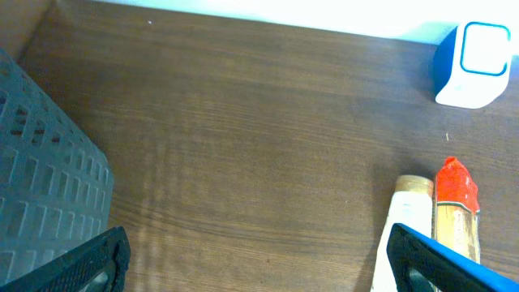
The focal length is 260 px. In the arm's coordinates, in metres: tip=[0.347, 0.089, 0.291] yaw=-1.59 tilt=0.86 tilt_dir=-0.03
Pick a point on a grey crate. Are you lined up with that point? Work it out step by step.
Grey crate: at (57, 178)
Spot straight below the gripper: (255, 253)
Error right in the picture ≈ -0.203 m
Error up in the picture ≈ 0.065 m
Picture right, in the arm's axes = (cos(yaw), sin(yaw)) = (cos(-1.59), sin(-1.59)) = (-0.019, -1.000)
Picture up, in the arm's axes = (-sin(yaw), cos(yaw)) = (1.000, -0.019)
Move = error right * picture right + error up * picture up = -0.203 * (-0.019, -1.000) + 0.065 * (1.000, -0.019) = (0.069, 0.202) m
Target = tip + move = (0.347, 0.089) + (0.069, 0.202) = (0.416, 0.291) m
Length of the move = sqrt(0.069^2 + 0.202^2) = 0.213 m
Lined up (within 0.02 m)? 0.213 >= 0.02, so no
